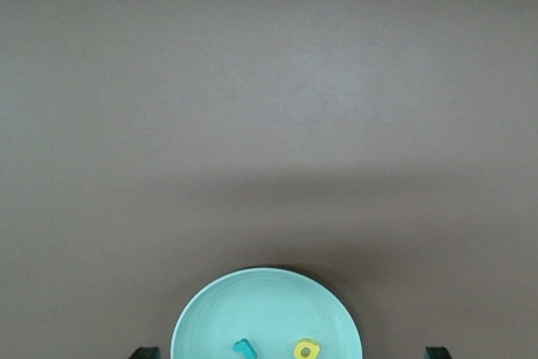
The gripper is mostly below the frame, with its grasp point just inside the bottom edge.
(1) Robot self-check: advance 70cm in gripper direction; still short of the glossy mint plate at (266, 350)?
Solution: no
(2) To center the gripper on the glossy mint plate, go left or right?
Solution: left
